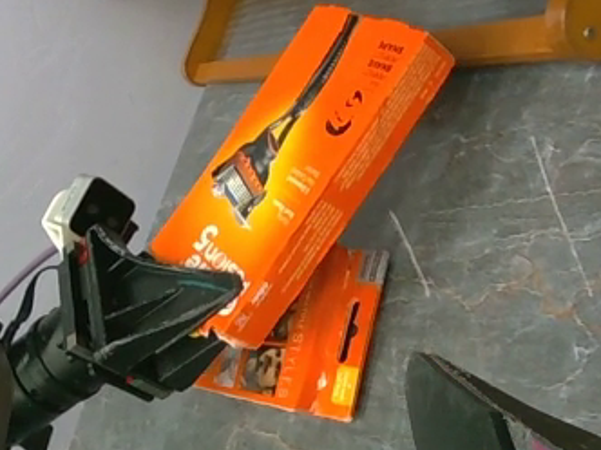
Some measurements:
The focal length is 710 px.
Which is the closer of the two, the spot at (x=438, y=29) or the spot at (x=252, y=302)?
the spot at (x=252, y=302)
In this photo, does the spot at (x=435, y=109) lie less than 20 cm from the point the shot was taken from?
no
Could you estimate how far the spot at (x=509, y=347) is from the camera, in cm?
32 cm
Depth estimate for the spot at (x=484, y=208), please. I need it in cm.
37 cm
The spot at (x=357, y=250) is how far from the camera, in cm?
42 cm
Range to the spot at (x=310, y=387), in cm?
39 cm
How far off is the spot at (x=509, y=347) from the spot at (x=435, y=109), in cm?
16 cm
